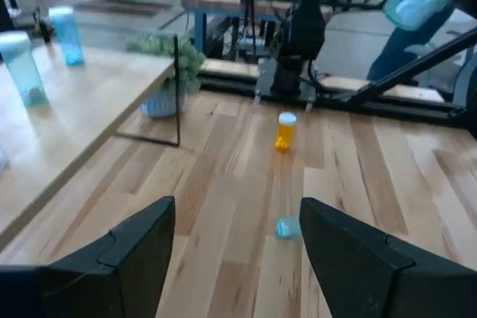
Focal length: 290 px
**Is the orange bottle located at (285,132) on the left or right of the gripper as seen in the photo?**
The orange bottle located at (285,132)? right.

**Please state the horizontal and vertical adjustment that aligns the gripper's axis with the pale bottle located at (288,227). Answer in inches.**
To line the gripper up with the pale bottle located at (288,227) in its own frame, it should move 2.9 inches to the right and 5.3 inches down.

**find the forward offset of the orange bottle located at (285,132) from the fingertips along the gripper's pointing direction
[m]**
0.351 meters.

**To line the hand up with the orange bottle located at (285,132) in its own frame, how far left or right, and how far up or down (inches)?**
Move the gripper 3.9 inches to the right and 2.3 inches down.

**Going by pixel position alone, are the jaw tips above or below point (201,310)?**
The jaw tips appear above point (201,310) in the image.

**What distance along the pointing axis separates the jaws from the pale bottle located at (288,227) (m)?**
Something like 0.198 meters.

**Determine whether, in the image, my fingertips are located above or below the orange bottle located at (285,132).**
The fingertips appear below the orange bottle located at (285,132) in the image.

